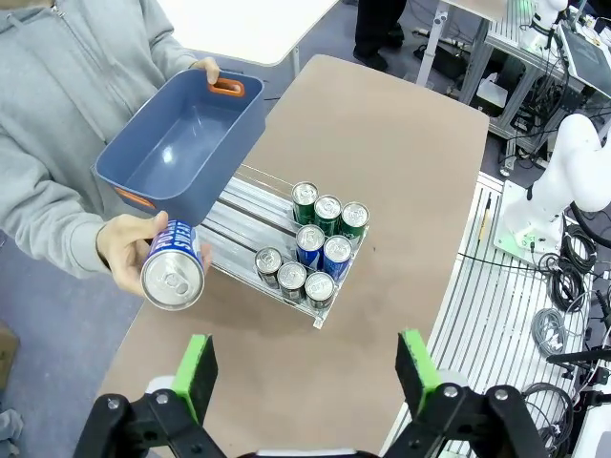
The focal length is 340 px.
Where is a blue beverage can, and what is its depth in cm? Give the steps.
Location: (338, 247)
Edges: (324, 258), (349, 258)
Size in the image = 349 - 324 = 25 px
True size ≈ 4.5 cm
Depth = focal length × true size / size in the image = 340 × 4.5 / 25 = 61.2 cm
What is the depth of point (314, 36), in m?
2.456
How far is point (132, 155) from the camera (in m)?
0.579
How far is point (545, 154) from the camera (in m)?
1.904
